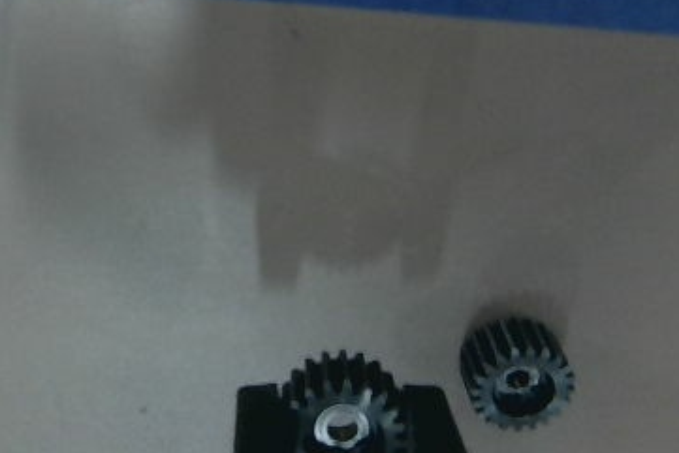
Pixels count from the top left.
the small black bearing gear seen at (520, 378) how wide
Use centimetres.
2.1 cm
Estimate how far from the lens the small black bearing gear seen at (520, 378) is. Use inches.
7.2 in
